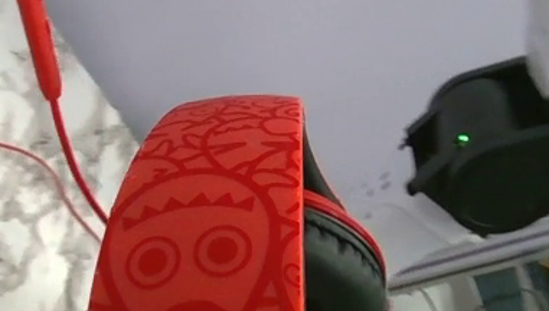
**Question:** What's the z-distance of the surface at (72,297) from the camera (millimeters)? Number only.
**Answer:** 520

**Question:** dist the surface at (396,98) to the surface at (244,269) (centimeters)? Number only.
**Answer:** 64.9

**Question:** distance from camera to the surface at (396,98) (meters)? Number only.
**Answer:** 0.730

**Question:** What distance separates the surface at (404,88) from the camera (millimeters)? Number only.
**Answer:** 722

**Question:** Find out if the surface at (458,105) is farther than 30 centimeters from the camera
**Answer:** Yes

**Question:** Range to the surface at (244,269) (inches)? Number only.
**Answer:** 4.0

